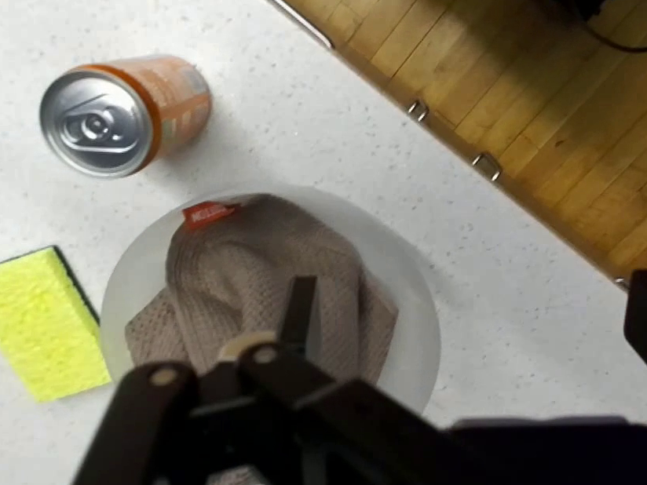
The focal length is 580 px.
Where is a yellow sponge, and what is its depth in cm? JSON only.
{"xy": [23, 297], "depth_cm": 40.9}
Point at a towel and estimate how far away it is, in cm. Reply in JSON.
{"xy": [239, 256], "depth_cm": 33.6}
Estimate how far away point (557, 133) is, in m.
1.260
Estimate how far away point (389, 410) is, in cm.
9.1
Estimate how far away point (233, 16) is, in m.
0.358
